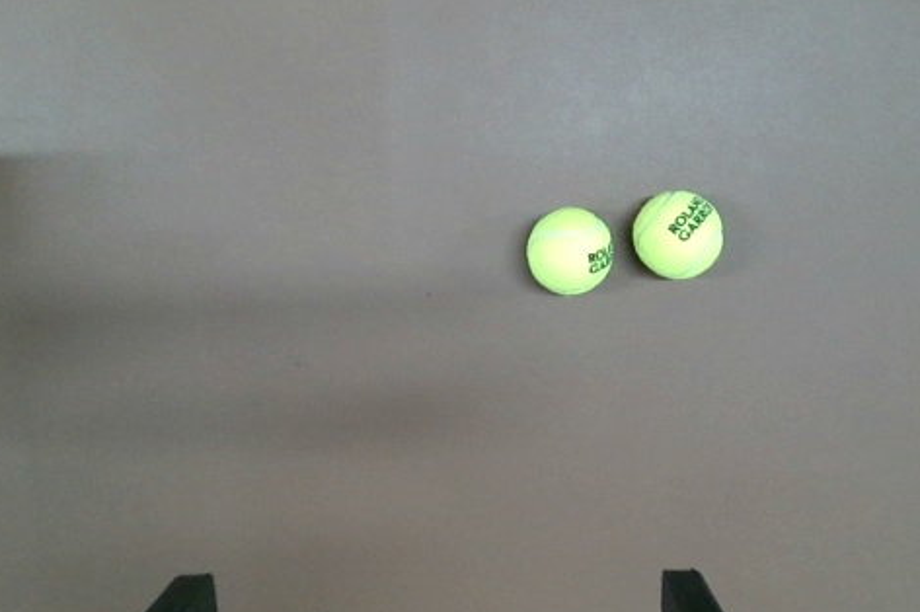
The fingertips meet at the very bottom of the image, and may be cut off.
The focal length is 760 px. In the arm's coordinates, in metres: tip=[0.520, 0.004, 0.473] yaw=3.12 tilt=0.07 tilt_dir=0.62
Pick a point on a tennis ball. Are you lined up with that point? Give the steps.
Tennis ball: pixel (570, 250)
Spot straight below the gripper: (504, 290)
Offset right in the picture ≈ 0.052 m
Offset up in the picture ≈ 0.039 m
Picture right, in the arm's axes = (cos(yaw), sin(yaw)) = (cos(3.12), sin(3.12)) = (-1.000, 0.022)
Picture up, in the arm's axes = (-sin(yaw), cos(yaw)) = (-0.022, -1.000)
Move = offset right × picture right + offset up × picture up = 0.052 × (-1.000, 0.022) + 0.039 × (-0.022, -1.000) = (-0.053, -0.038) m
New position = tip + move = (0.520, 0.004) + (-0.053, -0.038) = (0.467, -0.034) m
Length of the move = √((-0.053)² + (-0.038)²) = 0.065 m
Lined up (within 0.02 m)? 0.065 ≥ 0.02, so no
